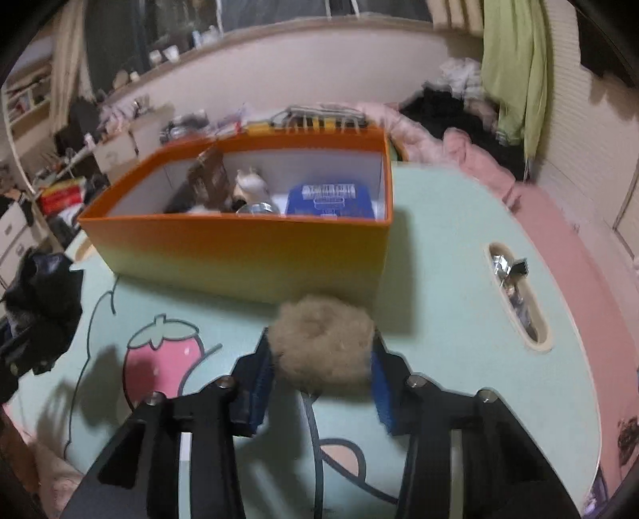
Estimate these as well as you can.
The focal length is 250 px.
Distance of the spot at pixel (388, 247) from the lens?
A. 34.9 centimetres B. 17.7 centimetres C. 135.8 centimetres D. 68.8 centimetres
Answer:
B. 17.7 centimetres
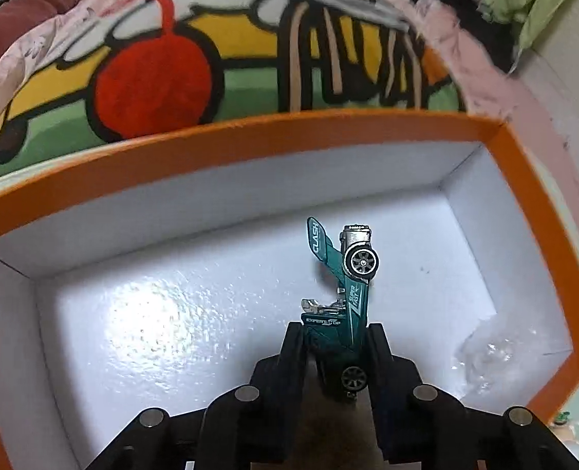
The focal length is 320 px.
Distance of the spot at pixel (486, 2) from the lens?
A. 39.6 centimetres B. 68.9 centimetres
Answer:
B. 68.9 centimetres
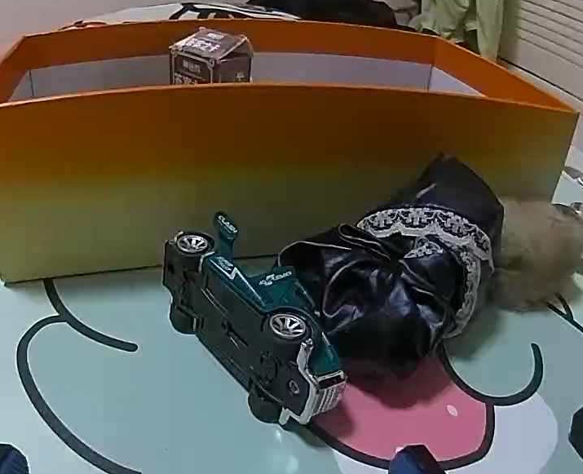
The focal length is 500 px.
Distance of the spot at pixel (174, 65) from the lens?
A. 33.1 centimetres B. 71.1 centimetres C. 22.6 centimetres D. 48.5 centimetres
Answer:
C. 22.6 centimetres
